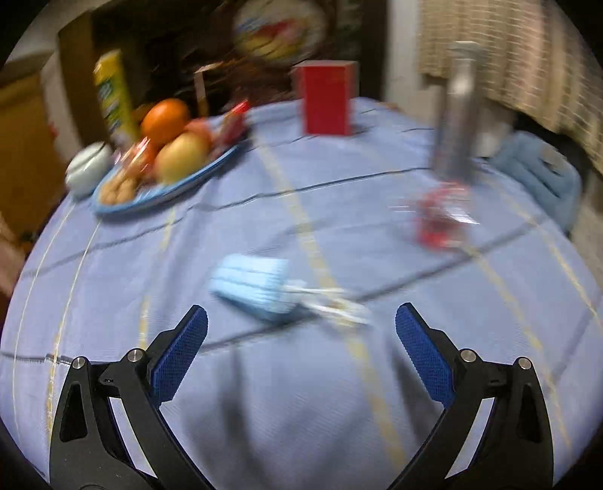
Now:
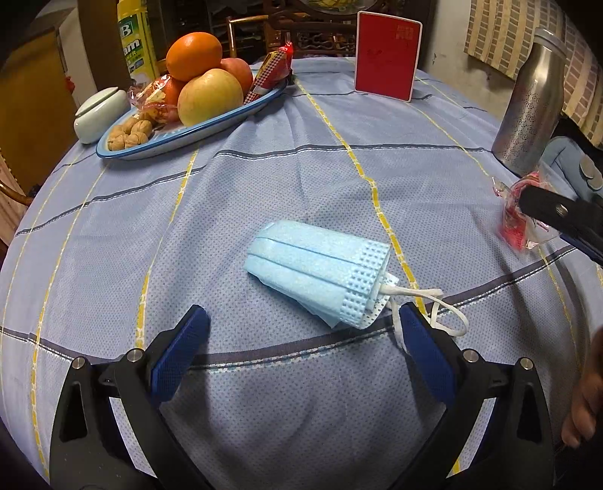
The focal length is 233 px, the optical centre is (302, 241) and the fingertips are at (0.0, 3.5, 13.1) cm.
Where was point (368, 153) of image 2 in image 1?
[305, 194]
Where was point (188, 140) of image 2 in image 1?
[167, 197]
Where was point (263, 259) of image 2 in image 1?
[222, 280]
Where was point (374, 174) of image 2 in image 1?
[309, 211]
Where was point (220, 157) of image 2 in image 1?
[193, 211]
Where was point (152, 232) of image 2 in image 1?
[146, 270]
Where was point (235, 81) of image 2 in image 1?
[201, 142]
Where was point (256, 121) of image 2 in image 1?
[219, 176]
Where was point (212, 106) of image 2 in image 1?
[184, 167]
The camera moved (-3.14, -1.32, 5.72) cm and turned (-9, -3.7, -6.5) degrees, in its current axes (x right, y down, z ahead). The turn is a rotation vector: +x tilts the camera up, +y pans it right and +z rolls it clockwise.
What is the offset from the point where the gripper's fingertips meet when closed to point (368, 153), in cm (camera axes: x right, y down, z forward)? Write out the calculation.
Match in image 1: (305, 194)
Lens distortion: too large to triangulate
Depth by eye ≈ 20.0 cm
Right of the camera ≈ 6.1 cm
Down from the camera ≈ -8.2 cm
From the fingertips = (right, down, depth) − fingertips = (6.1, -8.2, 20.0) − (0.0, 3.5, 13.1) = (6.1, -11.7, 6.9) cm
Between the fingers? no
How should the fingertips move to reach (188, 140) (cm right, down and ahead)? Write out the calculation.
Match in image 1: (167, 197)
Lens distortion: too large to triangulate
Depth by eye ≈ 20.8 cm
Right of the camera ≈ -12.1 cm
Down from the camera ≈ -10.7 cm
From the fingertips = (right, down, depth) − fingertips = (-12.1, -10.7, 20.8) − (0.0, 3.5, 13.1) = (-12.1, -14.2, 7.7) cm
Between the fingers? no
